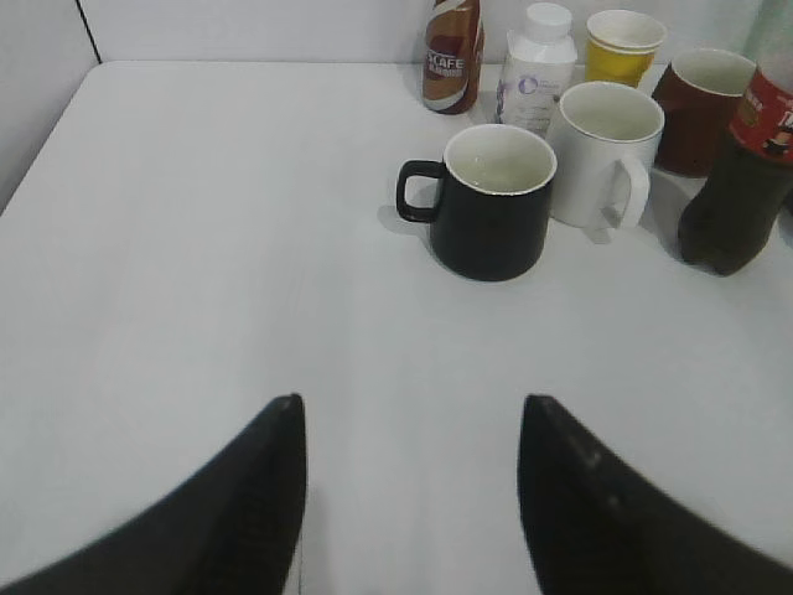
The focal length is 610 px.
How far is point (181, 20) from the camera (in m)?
0.63
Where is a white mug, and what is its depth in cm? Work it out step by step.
Position in the image: (607, 124)
Edges: (584, 227), (615, 84)
Span in pixels = sqrt((615 - 584)^2 + (227 - 84)^2) = 146 px
Real span ≈ 11.7 cm
Depth = focal length * real span / span in pixels = 610 * 11.7 / 146 = 48.9 cm
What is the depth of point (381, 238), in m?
0.49
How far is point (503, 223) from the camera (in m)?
0.42
